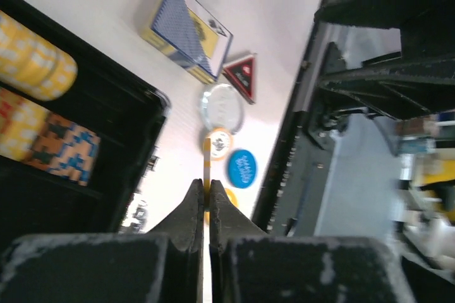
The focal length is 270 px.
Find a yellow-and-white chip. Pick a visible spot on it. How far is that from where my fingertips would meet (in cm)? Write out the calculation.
Where the fingertips would meet: pixel (207, 184), depth ≈ 14.9 cm
Yellow-and-white chip: pixel (57, 83), depth ≈ 18.3 cm
Forward = object depth - fingertip depth = 18.3 - 14.9 = 3.4 cm
Right of the fingertips ≈ -10.2 cm
Down from the fingertips ≈ -6.4 cm
Total distance = √(forward² + right² + down²) = √(3.4² + (-10.2)² + (-6.4)²) = 12.5 cm
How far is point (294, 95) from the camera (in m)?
0.440
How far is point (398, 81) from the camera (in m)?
0.177
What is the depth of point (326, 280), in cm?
3.0
